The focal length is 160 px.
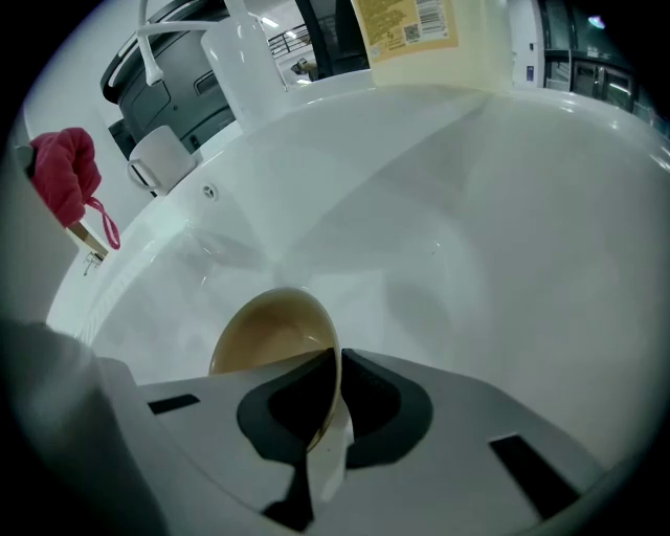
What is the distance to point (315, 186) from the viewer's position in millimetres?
120

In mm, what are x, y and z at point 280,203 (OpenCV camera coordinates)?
(-55, -63, 138)

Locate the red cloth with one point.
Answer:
(66, 173)

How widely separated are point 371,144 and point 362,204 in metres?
0.044

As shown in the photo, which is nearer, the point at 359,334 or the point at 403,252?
the point at 403,252

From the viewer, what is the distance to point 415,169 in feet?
0.298

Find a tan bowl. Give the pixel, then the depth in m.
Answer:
[275, 333], 0.134 m

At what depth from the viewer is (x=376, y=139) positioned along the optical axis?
0.281 ft

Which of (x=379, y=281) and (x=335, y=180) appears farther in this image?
(x=379, y=281)

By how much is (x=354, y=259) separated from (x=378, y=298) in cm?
4.4

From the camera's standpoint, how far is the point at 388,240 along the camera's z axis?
5.09 inches

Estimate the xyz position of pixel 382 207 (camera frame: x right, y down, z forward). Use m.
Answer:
(0.035, -0.049, 0.117)

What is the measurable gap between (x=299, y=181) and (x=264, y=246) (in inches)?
3.69

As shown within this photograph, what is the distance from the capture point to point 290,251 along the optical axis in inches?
6.76

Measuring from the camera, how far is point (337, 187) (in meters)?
0.116

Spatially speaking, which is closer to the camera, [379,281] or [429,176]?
[429,176]

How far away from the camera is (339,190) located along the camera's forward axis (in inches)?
4.60

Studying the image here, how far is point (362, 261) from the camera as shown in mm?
146
